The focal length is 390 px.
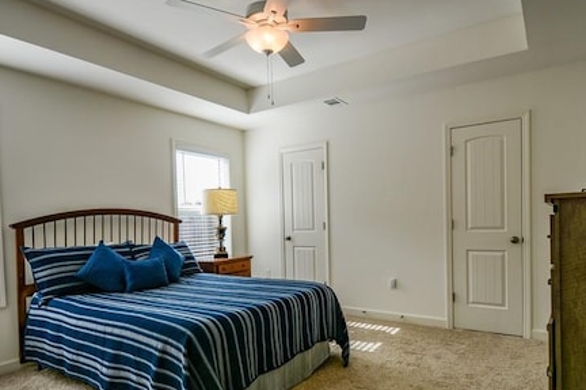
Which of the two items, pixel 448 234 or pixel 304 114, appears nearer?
pixel 448 234

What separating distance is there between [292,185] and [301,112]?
3.04 feet

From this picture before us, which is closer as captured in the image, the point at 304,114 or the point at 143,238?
the point at 143,238

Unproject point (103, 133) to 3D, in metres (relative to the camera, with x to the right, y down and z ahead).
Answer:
(-1.87, -0.59, 3.90)

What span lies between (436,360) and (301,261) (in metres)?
2.27

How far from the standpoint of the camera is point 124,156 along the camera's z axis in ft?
13.4

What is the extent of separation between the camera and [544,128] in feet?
12.0

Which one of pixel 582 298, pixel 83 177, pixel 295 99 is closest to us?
pixel 582 298

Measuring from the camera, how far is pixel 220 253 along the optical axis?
4688 mm

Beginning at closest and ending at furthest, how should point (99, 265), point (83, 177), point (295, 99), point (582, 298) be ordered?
point (582, 298) < point (99, 265) < point (83, 177) < point (295, 99)

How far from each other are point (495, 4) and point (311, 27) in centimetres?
152

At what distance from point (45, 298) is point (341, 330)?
230cm

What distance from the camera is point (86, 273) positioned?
306 centimetres

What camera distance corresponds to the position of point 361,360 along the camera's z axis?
311 cm

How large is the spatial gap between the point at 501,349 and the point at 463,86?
8.22ft

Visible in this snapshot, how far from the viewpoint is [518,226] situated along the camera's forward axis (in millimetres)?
3730

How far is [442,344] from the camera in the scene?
3485 millimetres

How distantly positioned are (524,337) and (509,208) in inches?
47.5

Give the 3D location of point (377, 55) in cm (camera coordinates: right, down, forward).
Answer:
(80, -132, 394)

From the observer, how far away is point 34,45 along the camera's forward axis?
9.39 feet

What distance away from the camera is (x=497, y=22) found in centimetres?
337

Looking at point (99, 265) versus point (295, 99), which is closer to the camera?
point (99, 265)

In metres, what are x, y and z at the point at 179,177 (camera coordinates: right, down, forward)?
(-1.36, -0.20, 4.71)
